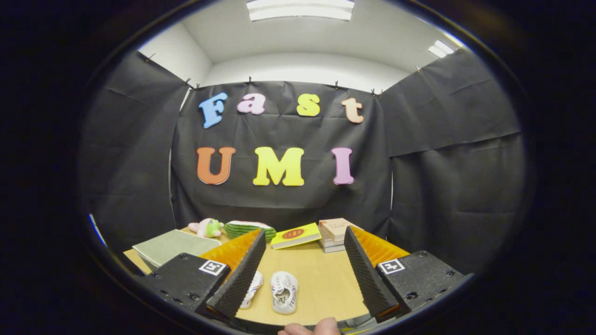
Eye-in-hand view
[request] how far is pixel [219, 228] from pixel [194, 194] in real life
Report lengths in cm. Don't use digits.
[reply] Forty-six centimetres.
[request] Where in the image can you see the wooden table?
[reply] [321, 279]
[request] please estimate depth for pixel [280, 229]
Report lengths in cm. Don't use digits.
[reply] One hundred two centimetres.
